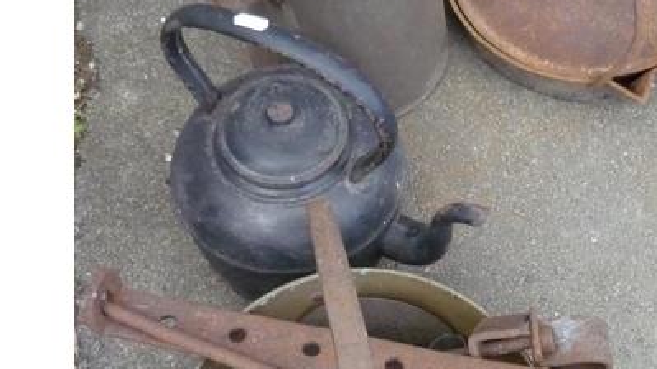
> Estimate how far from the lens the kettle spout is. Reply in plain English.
1.41 m from the camera.
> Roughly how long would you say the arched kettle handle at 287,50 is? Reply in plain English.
That's around 0.21 m.
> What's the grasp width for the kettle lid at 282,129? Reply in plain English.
About 0.12 m across.
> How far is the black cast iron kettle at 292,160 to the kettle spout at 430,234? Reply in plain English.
roughly 0.16 m
